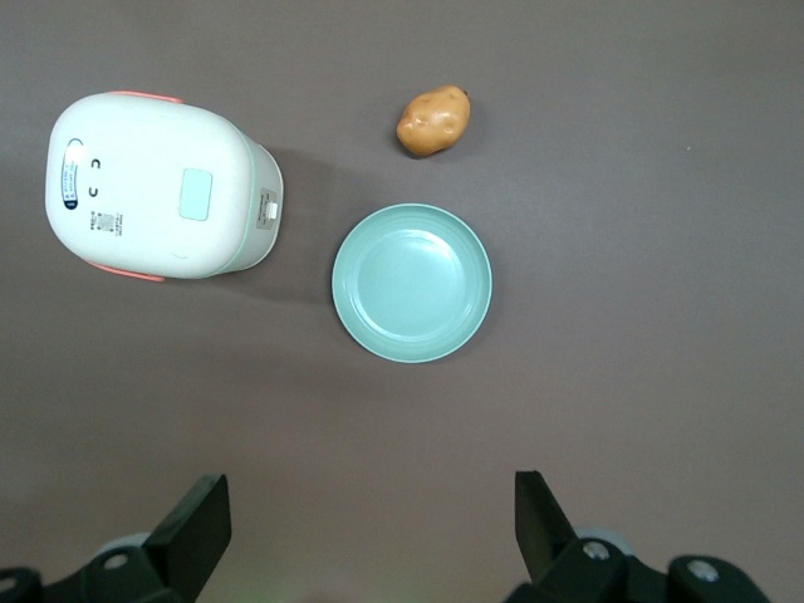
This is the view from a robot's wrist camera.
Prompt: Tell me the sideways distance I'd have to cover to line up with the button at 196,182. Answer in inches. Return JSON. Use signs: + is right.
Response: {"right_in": -7.1}

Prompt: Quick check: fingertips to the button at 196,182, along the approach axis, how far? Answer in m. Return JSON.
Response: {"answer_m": 0.294}

